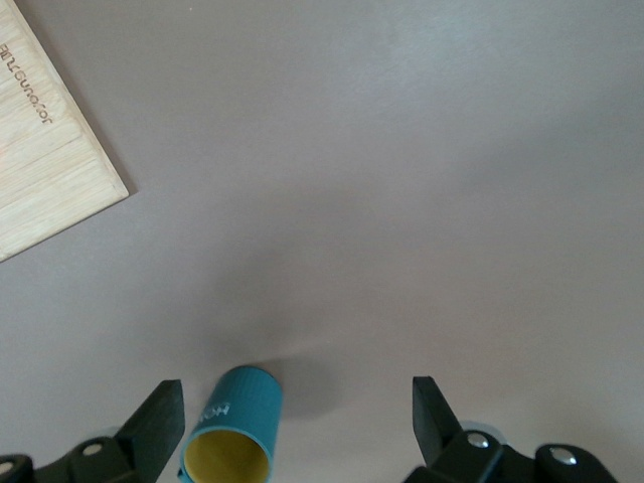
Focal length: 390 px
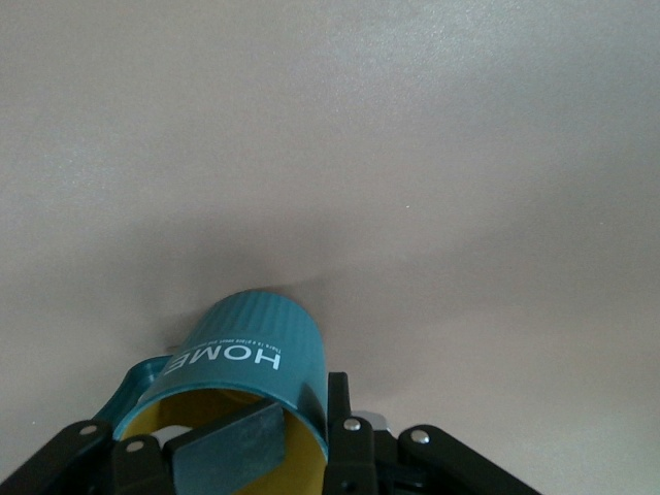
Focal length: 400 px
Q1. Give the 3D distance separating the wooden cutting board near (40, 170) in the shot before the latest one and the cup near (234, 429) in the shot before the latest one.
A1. ~29.9 centimeters

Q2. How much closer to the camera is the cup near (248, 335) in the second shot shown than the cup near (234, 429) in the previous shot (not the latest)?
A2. 14.8 centimeters

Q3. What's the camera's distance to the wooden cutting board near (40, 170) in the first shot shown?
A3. ~36.5 centimeters

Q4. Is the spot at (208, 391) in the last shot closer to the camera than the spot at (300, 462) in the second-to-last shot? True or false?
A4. true

